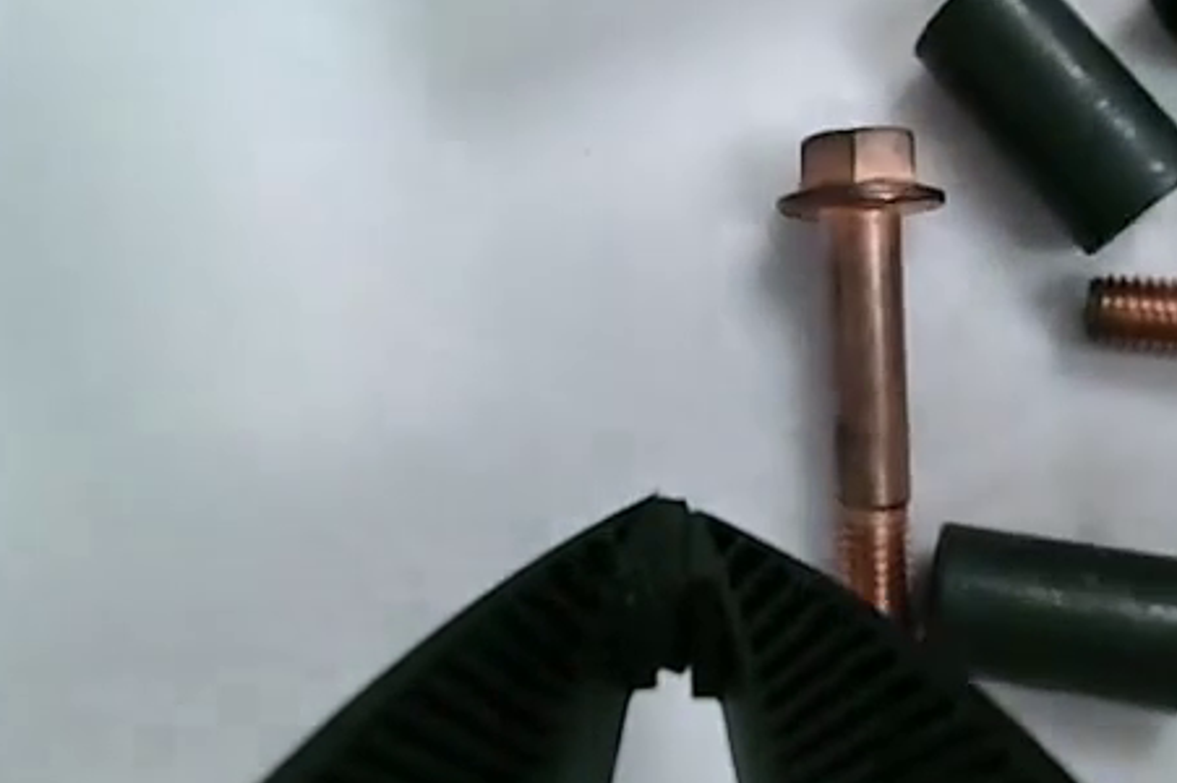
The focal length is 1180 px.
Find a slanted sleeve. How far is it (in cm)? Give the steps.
Pixel: (1060, 95)
Opposite edges: (1002, 144), (1111, 51)
Size in the image = √((1111 - 1002)² + (144 - 51)²) = 143 px
Actual size ≈ 1.7 cm
Distance = focal length × actual size / size in the image = 1180 × 1.7 / 143 = 14.0 cm
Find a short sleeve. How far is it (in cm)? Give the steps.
Pixel: (1084, 619)
Opposite edges: (1073, 693), (1094, 545)
Size in the image = √((1094 - 1073)² + (693 - 545)²) = 149 px
Actual size ≈ 1.8 cm
Distance = focal length × actual size / size in the image = 1180 × 1.8 / 149 = 14.3 cm
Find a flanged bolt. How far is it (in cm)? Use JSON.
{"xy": [872, 353], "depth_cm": 15.0}
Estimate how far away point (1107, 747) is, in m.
0.151
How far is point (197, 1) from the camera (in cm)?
17.2
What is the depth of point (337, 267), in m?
0.166
